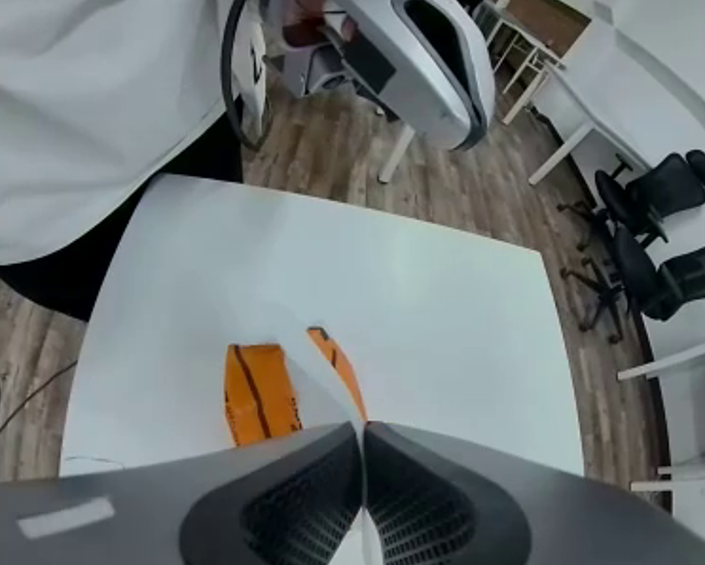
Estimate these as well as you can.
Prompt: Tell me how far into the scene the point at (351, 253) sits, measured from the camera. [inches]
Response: 13.6 inches

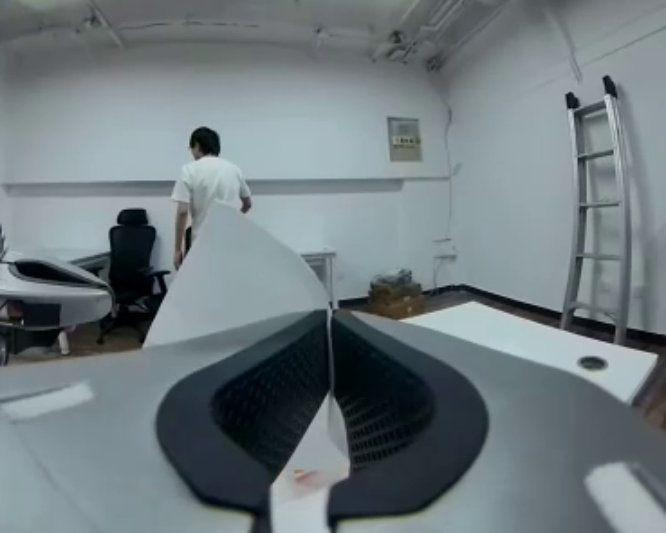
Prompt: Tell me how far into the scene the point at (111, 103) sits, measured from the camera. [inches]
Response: 75.5 inches

